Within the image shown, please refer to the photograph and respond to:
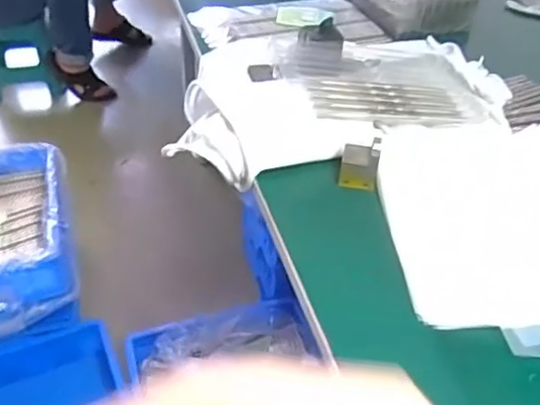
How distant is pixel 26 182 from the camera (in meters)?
1.418

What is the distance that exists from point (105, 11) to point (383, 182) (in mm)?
1748

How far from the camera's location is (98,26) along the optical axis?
2175 millimetres

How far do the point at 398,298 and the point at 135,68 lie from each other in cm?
195.6

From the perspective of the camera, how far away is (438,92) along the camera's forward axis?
80.7 centimetres

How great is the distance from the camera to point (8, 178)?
55.73 inches

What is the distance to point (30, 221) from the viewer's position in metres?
1.348

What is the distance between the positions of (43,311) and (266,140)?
0.767m

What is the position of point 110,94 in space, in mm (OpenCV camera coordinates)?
(-551, -374, 2096)

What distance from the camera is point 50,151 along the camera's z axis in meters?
1.421

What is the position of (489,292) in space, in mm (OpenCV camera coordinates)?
(212, 87, 571)

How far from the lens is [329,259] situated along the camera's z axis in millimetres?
616

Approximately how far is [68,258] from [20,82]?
1116mm

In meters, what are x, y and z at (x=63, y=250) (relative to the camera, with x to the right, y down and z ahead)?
(-0.419, 0.098, 1.230)

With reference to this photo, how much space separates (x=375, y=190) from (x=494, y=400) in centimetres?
27.6

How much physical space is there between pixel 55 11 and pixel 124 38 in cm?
47.8

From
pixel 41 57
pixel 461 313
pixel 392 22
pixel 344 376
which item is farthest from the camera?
pixel 41 57

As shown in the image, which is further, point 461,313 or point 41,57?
point 41,57

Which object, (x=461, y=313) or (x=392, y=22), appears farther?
(x=392, y=22)

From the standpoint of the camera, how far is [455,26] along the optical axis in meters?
1.001

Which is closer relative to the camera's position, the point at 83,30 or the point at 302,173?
the point at 302,173

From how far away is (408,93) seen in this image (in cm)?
79.3

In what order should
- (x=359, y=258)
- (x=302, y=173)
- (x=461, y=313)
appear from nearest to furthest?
1. (x=461, y=313)
2. (x=359, y=258)
3. (x=302, y=173)
